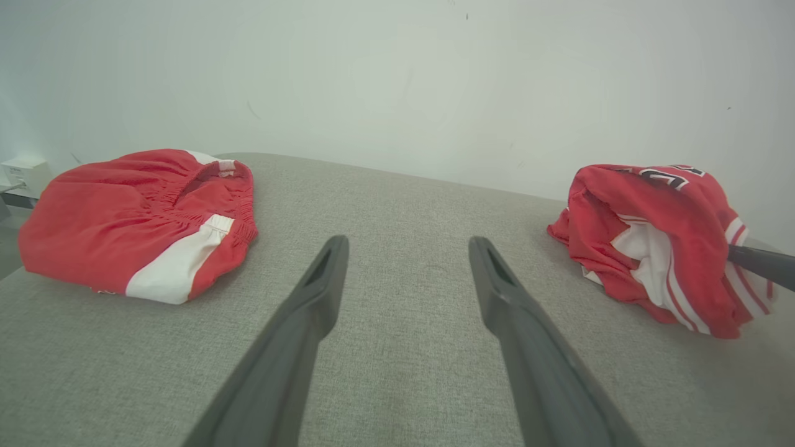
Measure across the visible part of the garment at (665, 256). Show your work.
True size: about 12.7 cm
Edges: (641, 305), (707, 173)
Size in the image = sqrt((707 - 641)^2 + (305 - 173)^2) = 148 px
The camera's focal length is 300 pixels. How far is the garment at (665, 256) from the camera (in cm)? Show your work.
Distance = focal length * true size / size in the image = 300 * 12.7 / 148 = 25.7 cm
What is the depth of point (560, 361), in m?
0.064
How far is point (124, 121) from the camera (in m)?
0.655
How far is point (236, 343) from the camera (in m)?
0.206
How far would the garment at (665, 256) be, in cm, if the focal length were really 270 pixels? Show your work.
Distance = focal length * true size / size in the image = 270 * 12.7 / 148 = 23.2 cm
